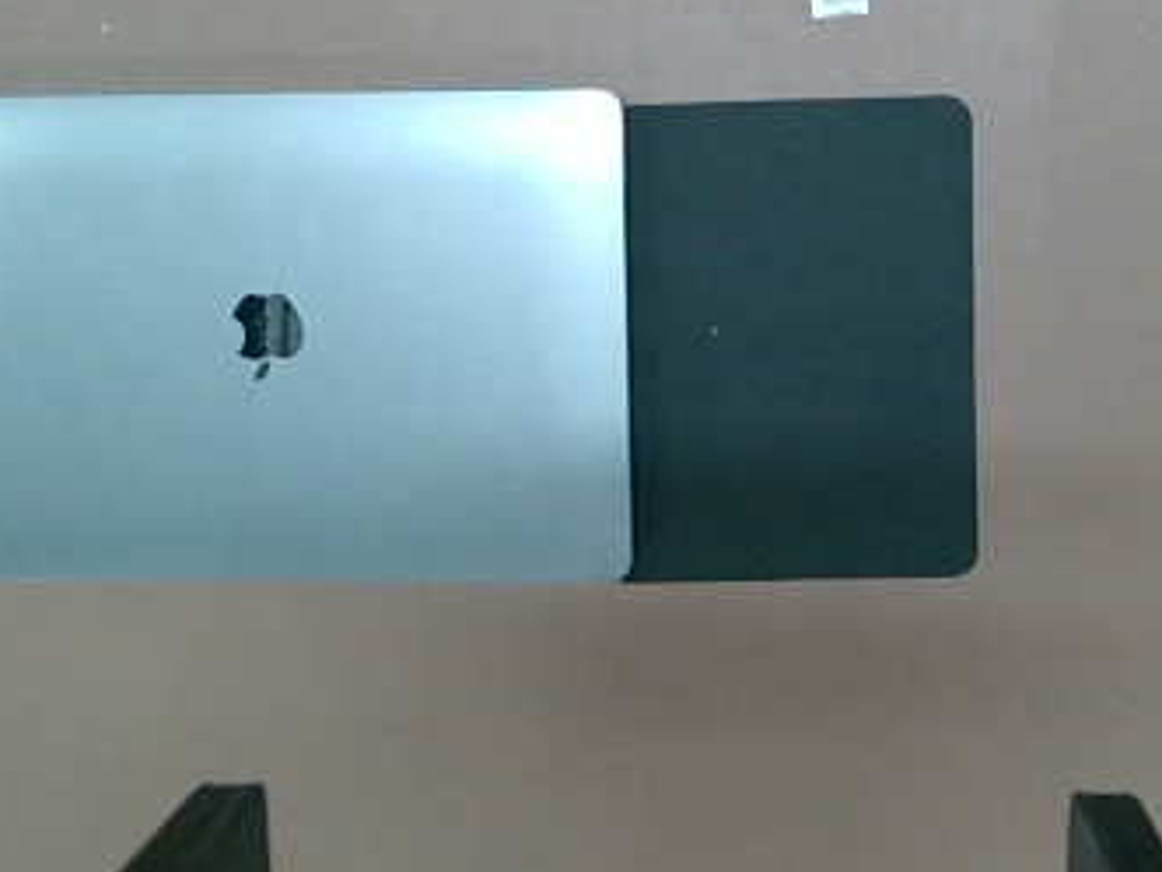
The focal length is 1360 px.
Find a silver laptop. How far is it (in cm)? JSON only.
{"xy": [267, 337], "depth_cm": 57.7}
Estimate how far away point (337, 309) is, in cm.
57.5
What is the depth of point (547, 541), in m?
0.58
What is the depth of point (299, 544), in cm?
58.6
